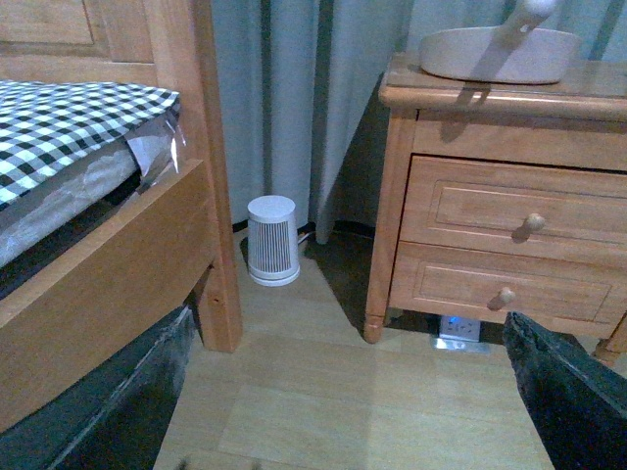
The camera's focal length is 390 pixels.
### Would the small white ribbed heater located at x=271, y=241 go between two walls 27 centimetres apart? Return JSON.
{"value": true}

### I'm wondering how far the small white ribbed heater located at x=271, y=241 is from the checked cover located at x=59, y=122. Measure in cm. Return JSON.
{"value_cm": 57.3}

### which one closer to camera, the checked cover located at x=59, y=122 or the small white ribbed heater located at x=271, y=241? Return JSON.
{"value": "checked cover"}

